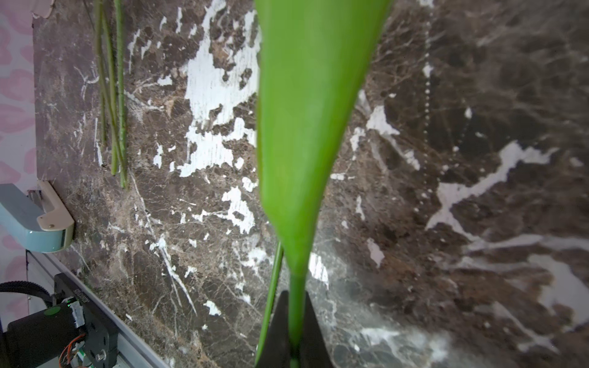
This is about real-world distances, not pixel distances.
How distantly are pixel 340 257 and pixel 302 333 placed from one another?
2.42 inches

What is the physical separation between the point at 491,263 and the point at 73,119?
485 millimetres

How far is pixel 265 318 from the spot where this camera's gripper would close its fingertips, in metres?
0.069

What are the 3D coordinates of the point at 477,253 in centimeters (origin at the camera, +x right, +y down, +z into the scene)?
(8.4, 2.9, 9.4)

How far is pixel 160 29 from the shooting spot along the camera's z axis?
0.196 meters

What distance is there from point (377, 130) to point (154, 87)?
216 mm

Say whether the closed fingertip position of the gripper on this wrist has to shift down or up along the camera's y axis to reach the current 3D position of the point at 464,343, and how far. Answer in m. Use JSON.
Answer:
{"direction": "down", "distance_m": 0.020}

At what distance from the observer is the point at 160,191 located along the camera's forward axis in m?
0.209

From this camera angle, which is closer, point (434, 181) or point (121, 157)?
point (434, 181)

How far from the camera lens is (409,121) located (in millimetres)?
104

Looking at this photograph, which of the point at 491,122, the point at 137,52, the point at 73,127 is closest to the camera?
the point at 491,122

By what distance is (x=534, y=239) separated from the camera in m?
0.085

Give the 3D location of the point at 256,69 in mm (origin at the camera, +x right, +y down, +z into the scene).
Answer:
(-26, -77, 147)

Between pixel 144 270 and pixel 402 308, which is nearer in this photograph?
pixel 402 308

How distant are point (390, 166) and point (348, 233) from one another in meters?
0.042

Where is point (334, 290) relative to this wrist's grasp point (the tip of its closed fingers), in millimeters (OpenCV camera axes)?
(26, 10, 31)

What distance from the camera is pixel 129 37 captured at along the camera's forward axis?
0.223 meters

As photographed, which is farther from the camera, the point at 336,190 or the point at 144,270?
the point at 144,270

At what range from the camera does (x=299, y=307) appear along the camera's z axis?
0.075 meters

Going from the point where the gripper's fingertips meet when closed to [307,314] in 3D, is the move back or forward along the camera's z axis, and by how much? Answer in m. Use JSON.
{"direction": "back", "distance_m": 0.018}

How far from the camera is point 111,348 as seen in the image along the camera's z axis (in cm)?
26.7

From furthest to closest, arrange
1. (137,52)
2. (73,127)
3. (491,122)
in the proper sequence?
(73,127) > (137,52) > (491,122)

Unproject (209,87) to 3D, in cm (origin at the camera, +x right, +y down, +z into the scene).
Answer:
(-6.8, -7.5, 16.9)

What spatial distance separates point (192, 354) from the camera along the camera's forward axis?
19.7cm

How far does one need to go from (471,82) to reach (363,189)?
2.56 inches

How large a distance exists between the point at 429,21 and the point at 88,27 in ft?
1.282

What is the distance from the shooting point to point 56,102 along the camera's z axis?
1.101 feet
